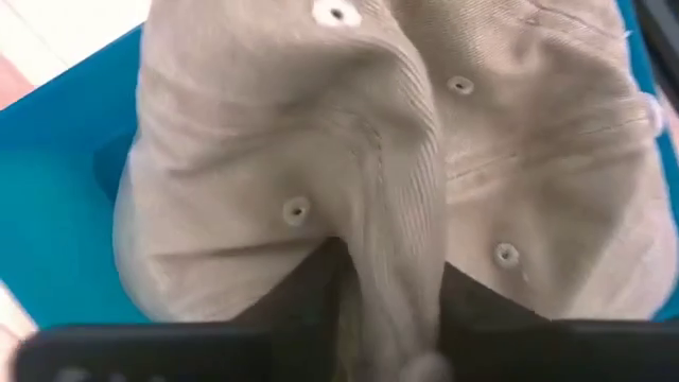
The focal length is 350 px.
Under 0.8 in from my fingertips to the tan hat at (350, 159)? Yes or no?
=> No
